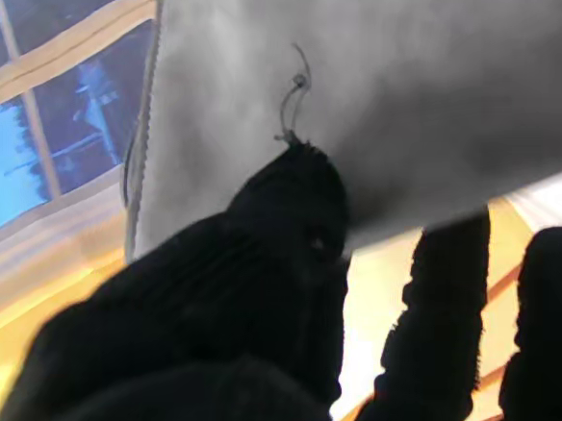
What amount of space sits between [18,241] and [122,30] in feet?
1.160

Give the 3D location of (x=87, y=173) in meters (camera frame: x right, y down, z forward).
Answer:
(-0.253, -0.048, 0.742)

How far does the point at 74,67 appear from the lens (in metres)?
0.849

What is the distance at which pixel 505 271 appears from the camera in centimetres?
56.2

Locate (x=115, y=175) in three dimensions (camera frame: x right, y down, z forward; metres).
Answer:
(-0.212, -0.045, 0.727)

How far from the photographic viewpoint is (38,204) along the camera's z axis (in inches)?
29.03

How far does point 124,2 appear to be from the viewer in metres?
0.872

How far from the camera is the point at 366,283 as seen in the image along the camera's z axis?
58.3 cm

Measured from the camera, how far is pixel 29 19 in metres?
0.933

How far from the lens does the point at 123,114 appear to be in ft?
2.551

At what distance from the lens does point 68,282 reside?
2.167 feet

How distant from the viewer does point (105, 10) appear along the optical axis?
2.891 feet

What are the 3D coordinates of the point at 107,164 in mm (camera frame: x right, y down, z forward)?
(-226, -60, 740)
